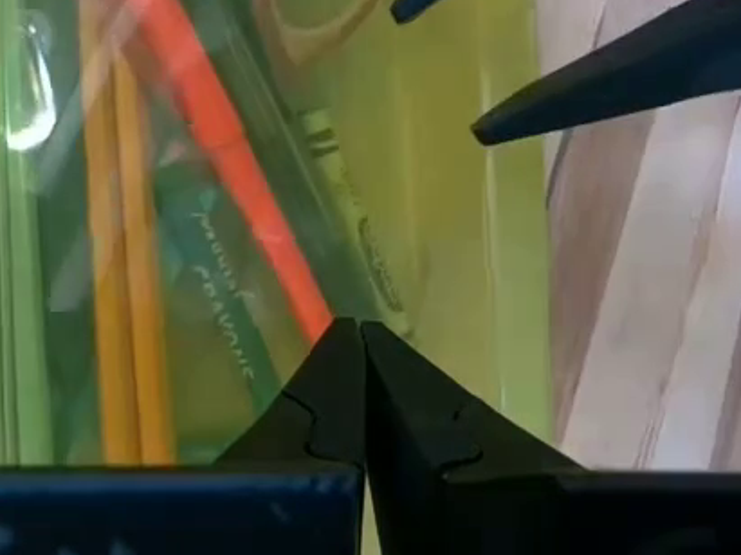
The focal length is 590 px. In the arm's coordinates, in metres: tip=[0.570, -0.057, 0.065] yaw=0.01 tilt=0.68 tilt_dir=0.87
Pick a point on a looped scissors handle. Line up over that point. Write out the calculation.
Looped scissors handle: at (329, 13)
Spot straight below the gripper: (272, 350)
Error right in the image ≈ 0.013 m
Error up in the image ≈ 0.094 m
Image right, in the arm's axes = (cos(yaw), sin(yaw)) = (cos(0.01), sin(0.01)) = (1.000, 0.010)
Image up, in the arm's axes = (-sin(yaw), cos(yaw)) = (-0.010, 1.000)
Move = error right × image right + error up × image up = 0.013 × (1.000, 0.010) + 0.094 × (-0.010, 1.000) = (0.012, 0.094) m
Target = tip + move = (0.570, -0.057) + (0.012, 0.094) = (0.582, 0.037) m
Distance to move = √(0.012² + 0.094²) = 0.095 m
Lined up to begin with (within 0.02 m)? 0.095 ≥ 0.02, so no
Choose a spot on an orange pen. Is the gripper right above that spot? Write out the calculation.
Orange pen: at (222, 139)
Spot straight below the gripper: (272, 350)
Error right in the image ≈ -0.016 m
Error up in the image ≈ 0.052 m
Image right, in the arm's axes = (cos(yaw), sin(yaw)) = (cos(0.01), sin(0.01)) = (1.000, 0.010)
Image up, in the arm's axes = (-sin(yaw), cos(yaw)) = (-0.010, 1.000)
Move = error right × image right + error up × image up = -0.016 × (1.000, 0.010) + 0.052 × (-0.010, 1.000) = (-0.017, 0.052) m
Target = tip + move = (0.570, -0.057) + (-0.017, 0.052) = (0.553, -0.005) m
Distance to move = √((-0.017)² + 0.052²) = 0.055 m
Lined up (within 0.02 m)? 0.055 ≥ 0.02, so no
